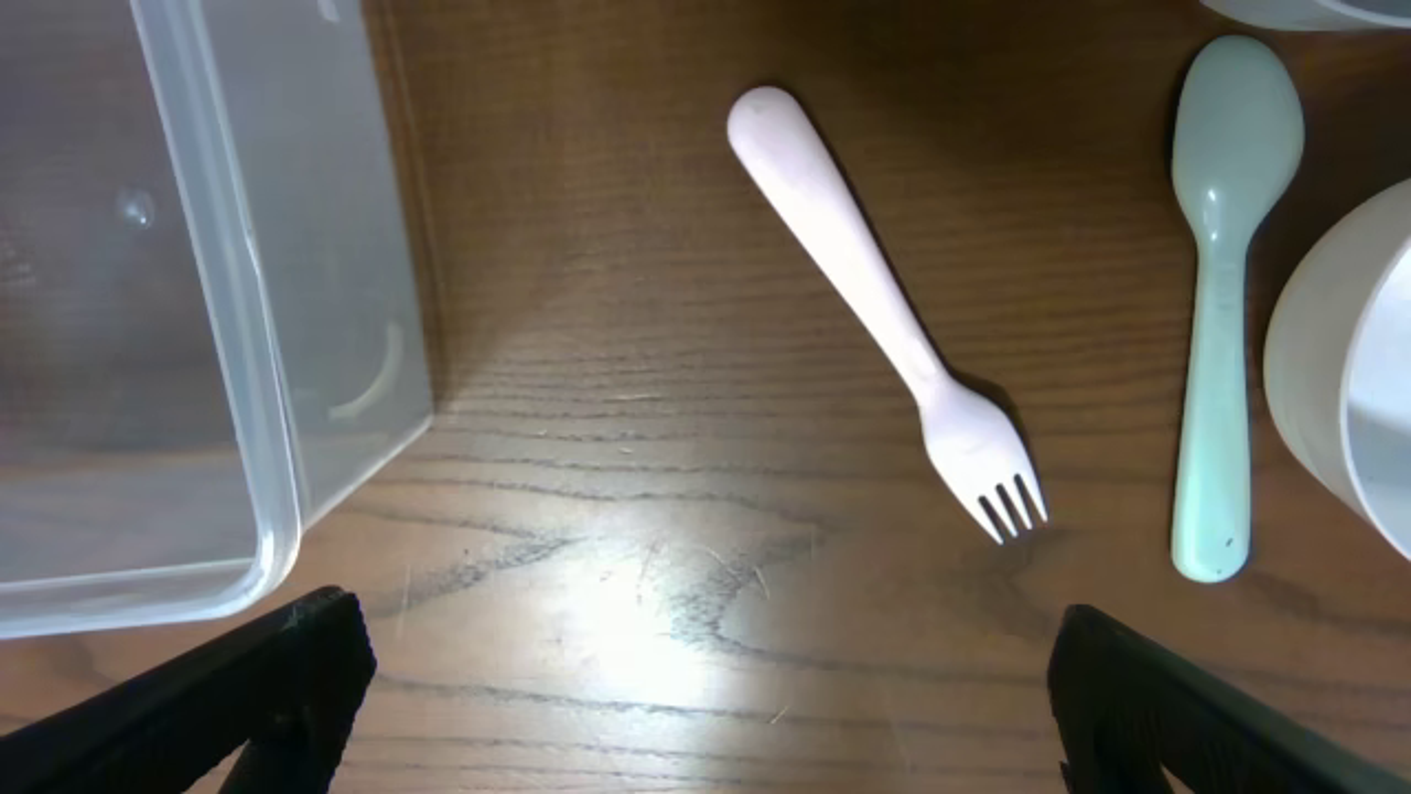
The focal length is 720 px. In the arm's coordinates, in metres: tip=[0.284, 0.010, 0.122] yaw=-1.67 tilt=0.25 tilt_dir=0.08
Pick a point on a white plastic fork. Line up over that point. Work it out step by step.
White plastic fork: pixel (977, 453)
Spot straight below the gripper: (720, 425)
Gap right in the picture ≈ 0.078 m
Gap up in the picture ≈ -0.005 m
Picture right, in the arm's axes = (cos(yaw), sin(yaw)) = (cos(-1.67), sin(-1.67)) = (-0.099, -0.995)
Picture up, in the arm's axes = (-sin(yaw), cos(yaw)) = (0.995, -0.099)
Move = gap right · picture right + gap up · picture up = 0.078 · (-0.099, -0.995) + (-0.005) · (0.995, -0.099) = (-0.013, -0.077) m
Target = tip + move = (0.284, 0.010) + (-0.013, -0.077) = (0.271, -0.067) m
Length of the move = √((-0.013)² + (-0.077)²) = 0.078 m
Lined up before moving (within 0.02 m)? 0.078 ≥ 0.02, so no
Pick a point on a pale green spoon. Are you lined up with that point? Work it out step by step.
Pale green spoon: pixel (1237, 153)
Spot straight below the gripper: (720, 425)
Gap right in the picture ≈ 0.140 m
Gap up in the picture ≈ 0.082 m
Picture right, in the arm's axes = (cos(yaw), sin(yaw)) = (cos(-1.67), sin(-1.67)) = (-0.099, -0.995)
Picture up, in the arm's axes = (-sin(yaw), cos(yaw)) = (0.995, -0.099)
Move = gap right · picture right + gap up · picture up = 0.140 · (-0.099, -0.995) + 0.082 · (0.995, -0.099) = (0.068, -0.147) m
Target = tip + move = (0.284, 0.010) + (0.068, -0.147) = (0.352, -0.137) m
Length of the move = √(0.068² + (-0.147)²) = 0.162 m
Lined up (within 0.02 m)? 0.162 ≥ 0.02, so no
